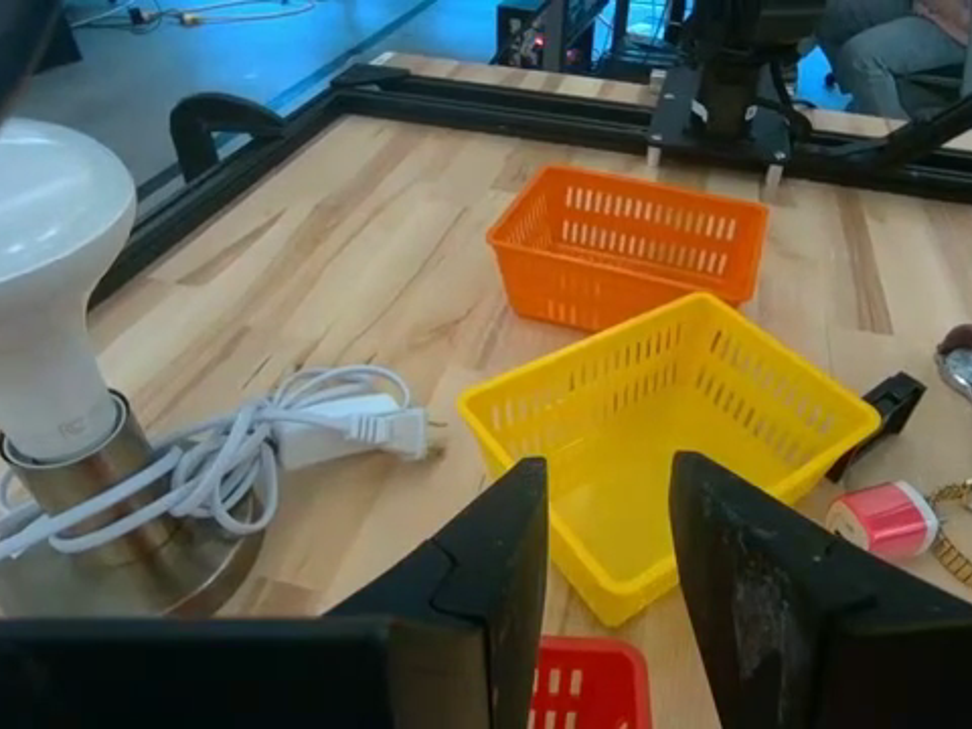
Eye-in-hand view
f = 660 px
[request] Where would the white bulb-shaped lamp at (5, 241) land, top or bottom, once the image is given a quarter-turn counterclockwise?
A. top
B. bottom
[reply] B. bottom
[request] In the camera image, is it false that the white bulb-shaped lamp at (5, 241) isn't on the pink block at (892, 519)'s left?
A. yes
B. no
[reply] A. yes
